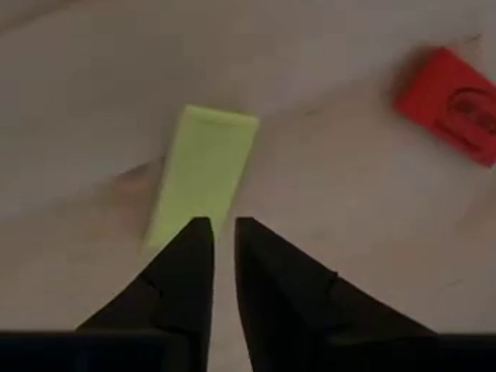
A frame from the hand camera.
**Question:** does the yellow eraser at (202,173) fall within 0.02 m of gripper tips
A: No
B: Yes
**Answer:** A

